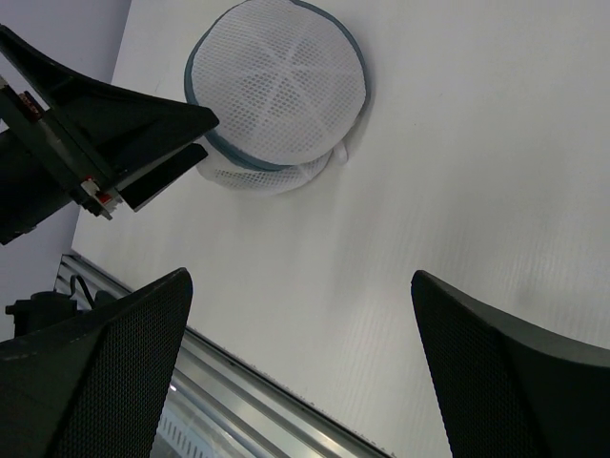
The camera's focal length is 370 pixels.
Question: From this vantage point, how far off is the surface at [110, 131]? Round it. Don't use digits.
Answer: Twenty-two centimetres

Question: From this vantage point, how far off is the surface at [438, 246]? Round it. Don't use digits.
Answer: Twenty-nine centimetres

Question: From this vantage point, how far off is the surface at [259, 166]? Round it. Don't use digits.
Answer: Thirty-one centimetres

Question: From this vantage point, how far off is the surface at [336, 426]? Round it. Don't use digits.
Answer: Thirty-two centimetres

